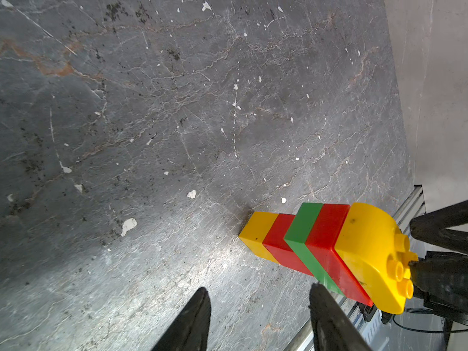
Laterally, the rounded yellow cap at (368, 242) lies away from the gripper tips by 5.7cm to the right.
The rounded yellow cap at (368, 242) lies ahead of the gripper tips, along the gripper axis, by 2.4cm.
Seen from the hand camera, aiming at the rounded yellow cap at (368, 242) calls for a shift up.
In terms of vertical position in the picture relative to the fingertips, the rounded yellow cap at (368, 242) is further up.
